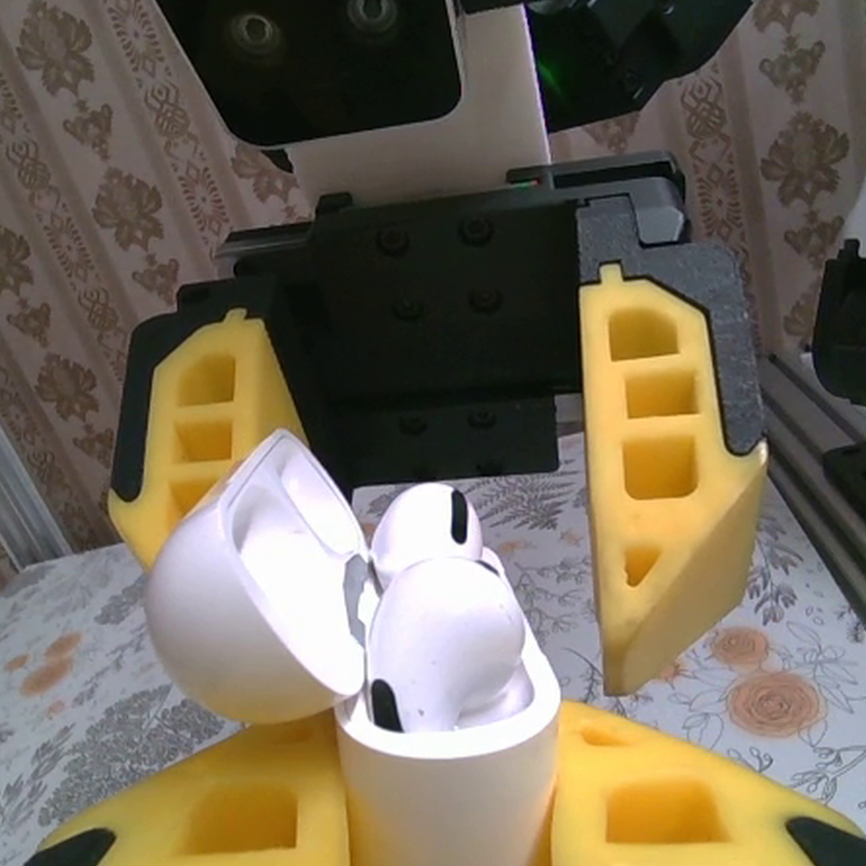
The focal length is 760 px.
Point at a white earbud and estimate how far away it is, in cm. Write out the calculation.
Pixel: (448, 635)
Endpoints: (368, 645), (522, 645)
Apparent size = 522 - 368 = 154 px
Physical size: about 1.4 cm
Depth = focal length * physical size / apparent size = 760 * 1.4 / 154 = 6.9 cm
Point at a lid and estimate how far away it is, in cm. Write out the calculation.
Pixel: (261, 592)
Endpoints: (192, 513), (358, 691)
Apparent size = sqrt((358 - 192)^2 + (691 - 513)^2) = 243 px
Physical size: about 2.2 cm
Depth = focal length * physical size / apparent size = 760 * 2.2 / 243 = 6.9 cm
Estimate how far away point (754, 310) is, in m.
0.664
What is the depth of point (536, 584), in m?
0.473
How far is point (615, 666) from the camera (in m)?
0.103
